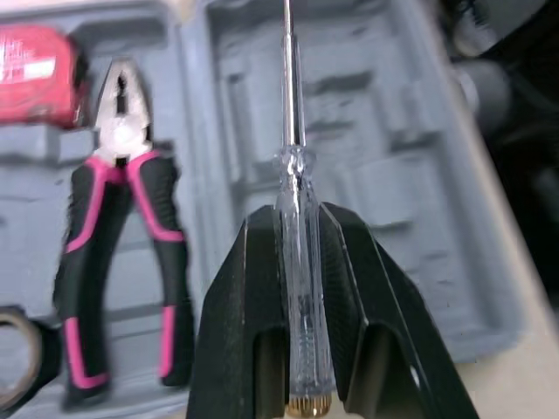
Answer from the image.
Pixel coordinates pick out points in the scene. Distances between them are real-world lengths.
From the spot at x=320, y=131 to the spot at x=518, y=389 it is 14.1 centimetres.
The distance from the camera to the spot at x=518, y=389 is 14.1 centimetres.
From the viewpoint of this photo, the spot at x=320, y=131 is 16.7 centimetres away.
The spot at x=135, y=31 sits 18.7 centimetres from the camera.
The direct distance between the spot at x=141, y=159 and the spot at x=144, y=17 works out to 8.4 centimetres.
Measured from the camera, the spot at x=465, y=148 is 15.8 centimetres away.
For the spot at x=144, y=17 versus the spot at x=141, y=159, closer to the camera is the spot at x=141, y=159.
